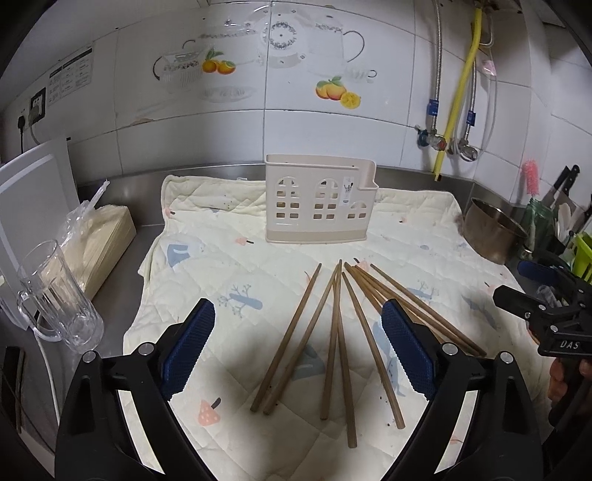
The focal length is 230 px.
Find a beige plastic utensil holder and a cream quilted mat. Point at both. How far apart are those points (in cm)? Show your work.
Beige plastic utensil holder: at (320, 200), depth ≈ 36.2 cm
Cream quilted mat: at (236, 266), depth ≈ 33.7 cm
Gap in the image plane ≈ 16.6 cm
Depth gap = 36.2 − 33.7 = 2.5 cm
Distance = √(gap in the image plane² + depth gap²) = √(16.6² + 2.5²) = 16.8 cm
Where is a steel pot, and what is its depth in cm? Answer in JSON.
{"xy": [492, 229], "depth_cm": 36.0}
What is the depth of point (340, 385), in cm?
19.4
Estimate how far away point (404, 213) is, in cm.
51.7
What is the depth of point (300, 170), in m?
0.330
